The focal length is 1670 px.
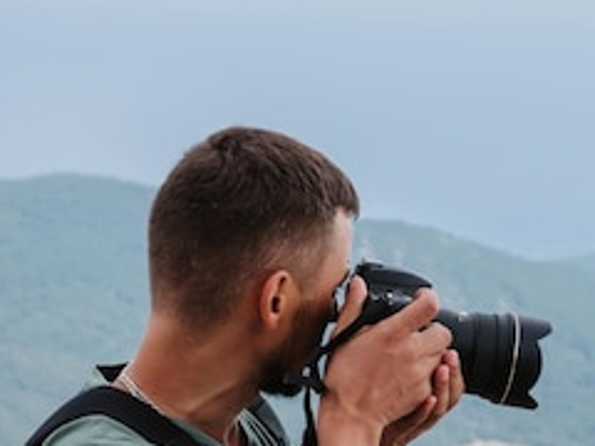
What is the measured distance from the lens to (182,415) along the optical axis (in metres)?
2.61

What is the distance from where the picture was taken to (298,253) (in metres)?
2.57

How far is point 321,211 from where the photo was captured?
2577mm

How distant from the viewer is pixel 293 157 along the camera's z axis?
2.59 meters

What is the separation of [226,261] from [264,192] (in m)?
0.12

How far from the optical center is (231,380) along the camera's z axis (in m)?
2.62

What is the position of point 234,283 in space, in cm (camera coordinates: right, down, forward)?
(-10, 9, 255)

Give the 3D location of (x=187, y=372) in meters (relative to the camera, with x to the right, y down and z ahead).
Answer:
(-0.17, 0.23, 2.60)

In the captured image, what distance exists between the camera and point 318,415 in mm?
2613

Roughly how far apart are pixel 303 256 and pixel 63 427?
451 millimetres

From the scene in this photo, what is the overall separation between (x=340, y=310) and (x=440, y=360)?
185mm

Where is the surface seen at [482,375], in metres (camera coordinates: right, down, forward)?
(0.31, 0.25, 2.80)

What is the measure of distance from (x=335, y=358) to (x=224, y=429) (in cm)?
23

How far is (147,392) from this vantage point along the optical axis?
8.52 ft

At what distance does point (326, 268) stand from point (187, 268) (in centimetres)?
22

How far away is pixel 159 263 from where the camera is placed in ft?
8.54

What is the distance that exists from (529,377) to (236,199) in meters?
0.67

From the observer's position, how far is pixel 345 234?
2647 mm
